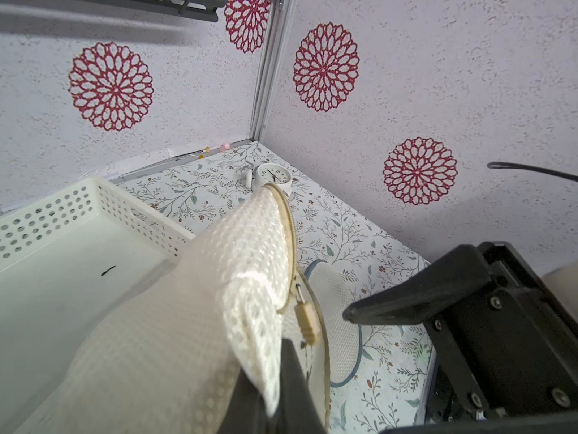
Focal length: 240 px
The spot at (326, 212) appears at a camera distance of 69.1 cm.
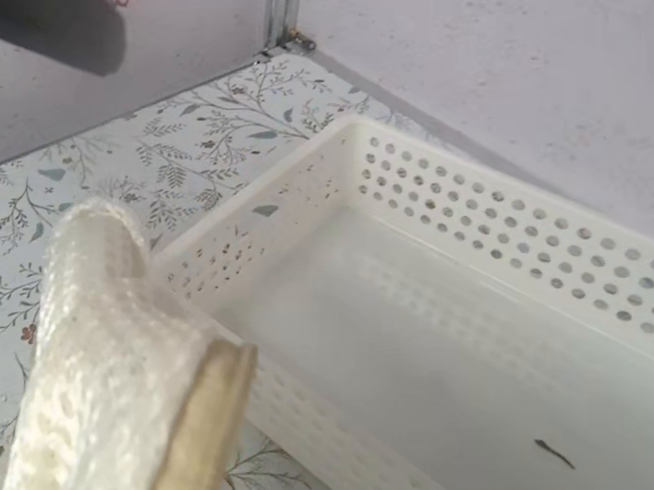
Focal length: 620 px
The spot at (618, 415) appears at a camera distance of 50.0 cm.
